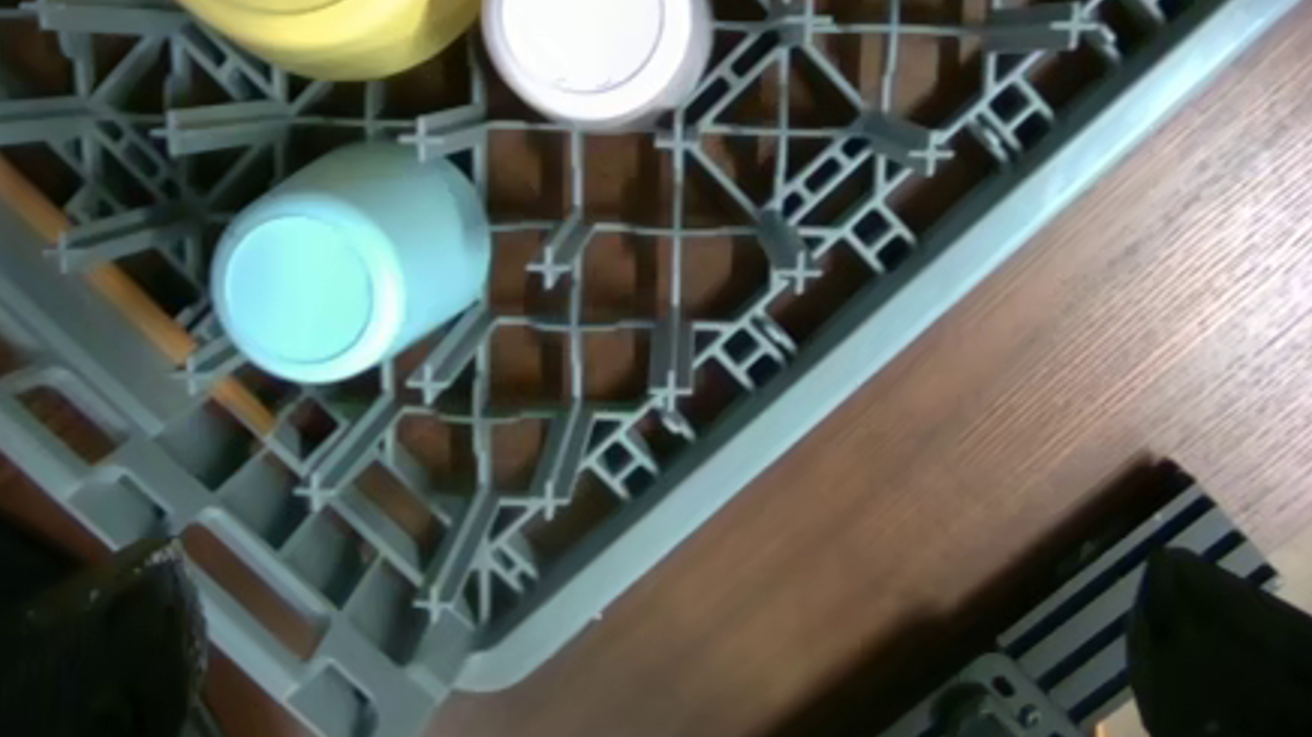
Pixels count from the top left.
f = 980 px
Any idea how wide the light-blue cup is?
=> about 59 mm
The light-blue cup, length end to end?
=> about 96 mm
